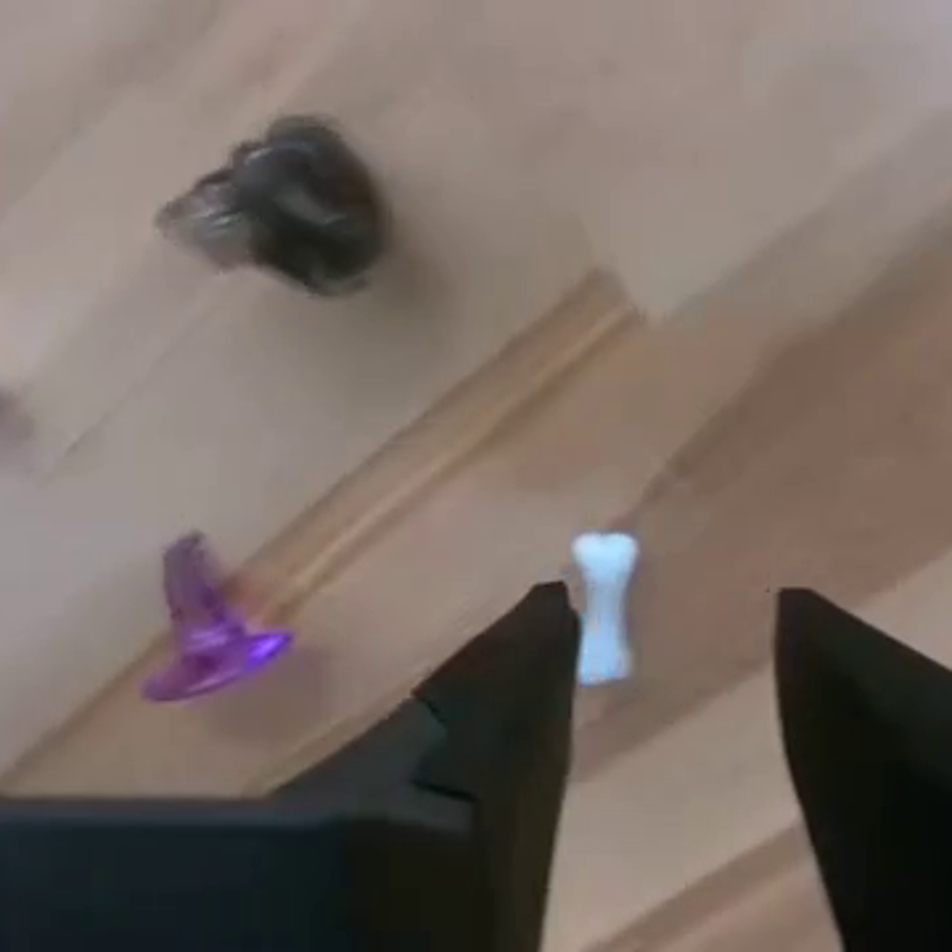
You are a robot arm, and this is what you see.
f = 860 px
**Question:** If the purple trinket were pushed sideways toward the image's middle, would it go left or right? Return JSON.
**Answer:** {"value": "right"}

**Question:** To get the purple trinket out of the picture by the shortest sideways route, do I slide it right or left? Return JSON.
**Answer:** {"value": "left"}

